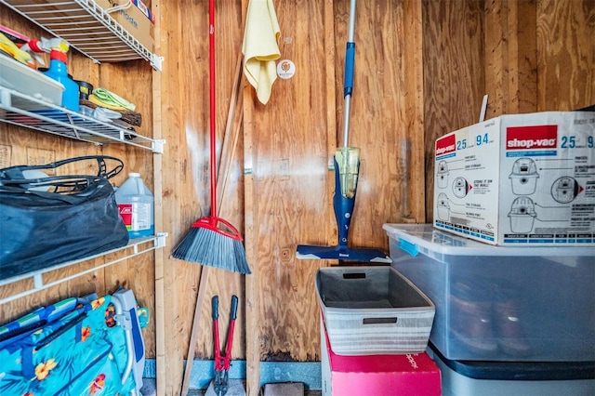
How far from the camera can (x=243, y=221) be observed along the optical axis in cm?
116

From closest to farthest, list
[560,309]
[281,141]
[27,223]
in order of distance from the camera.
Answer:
1. [27,223]
2. [560,309]
3. [281,141]

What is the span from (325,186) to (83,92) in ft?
3.14

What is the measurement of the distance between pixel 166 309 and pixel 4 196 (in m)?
0.72

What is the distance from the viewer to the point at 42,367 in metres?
0.58

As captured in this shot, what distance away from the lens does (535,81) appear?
0.95 m

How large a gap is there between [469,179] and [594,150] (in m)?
0.26

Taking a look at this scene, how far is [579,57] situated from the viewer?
0.80 meters

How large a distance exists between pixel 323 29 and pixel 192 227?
1.12 metres

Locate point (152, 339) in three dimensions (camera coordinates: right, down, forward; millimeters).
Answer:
(-677, 660, 1075)

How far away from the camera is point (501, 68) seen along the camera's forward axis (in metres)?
1.01

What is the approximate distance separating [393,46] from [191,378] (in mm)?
1916

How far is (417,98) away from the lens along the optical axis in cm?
106

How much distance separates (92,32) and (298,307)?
4.51 feet

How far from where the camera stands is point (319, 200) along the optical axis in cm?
115

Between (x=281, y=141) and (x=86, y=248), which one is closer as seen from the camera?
(x=86, y=248)

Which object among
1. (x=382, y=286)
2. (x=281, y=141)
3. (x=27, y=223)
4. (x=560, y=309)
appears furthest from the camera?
(x=281, y=141)

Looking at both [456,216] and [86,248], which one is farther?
[456,216]

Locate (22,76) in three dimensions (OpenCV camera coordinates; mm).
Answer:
(-620, -274, 521)

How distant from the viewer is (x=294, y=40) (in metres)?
1.14

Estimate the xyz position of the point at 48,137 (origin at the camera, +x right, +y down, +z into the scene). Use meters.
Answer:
(-0.88, -0.22, 0.82)

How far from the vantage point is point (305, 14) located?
3.73 ft

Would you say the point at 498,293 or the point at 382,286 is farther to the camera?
the point at 382,286
